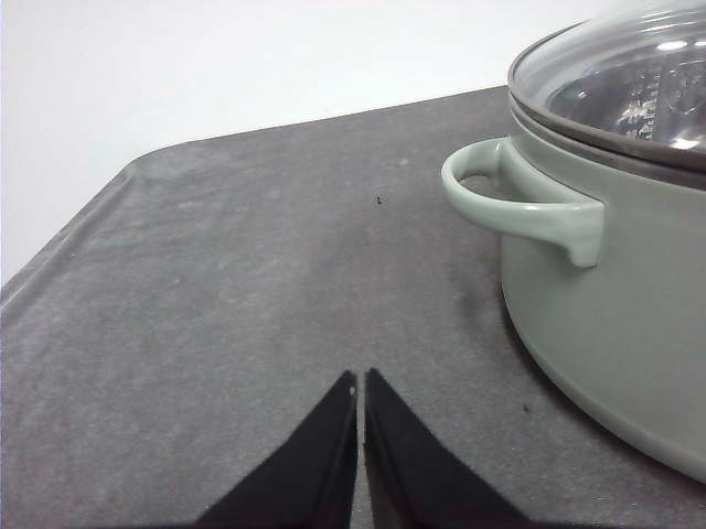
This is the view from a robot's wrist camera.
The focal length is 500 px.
Input: How much farther into the scene does pixel (473, 17) lie than pixel (57, 352) (inches)? Just the number.
Output: 11.7
Input: Which is the more distant of pixel (145, 407) and pixel (56, 338)?
Output: pixel (56, 338)
Input: Can you tell how much farther the camera is from pixel (515, 343) than from pixel (332, 390) (inches)? Just the number.
Output: 7.1
Input: From this vantage point, how far off is pixel (415, 79) (inches)? Just the number.
Output: 27.9
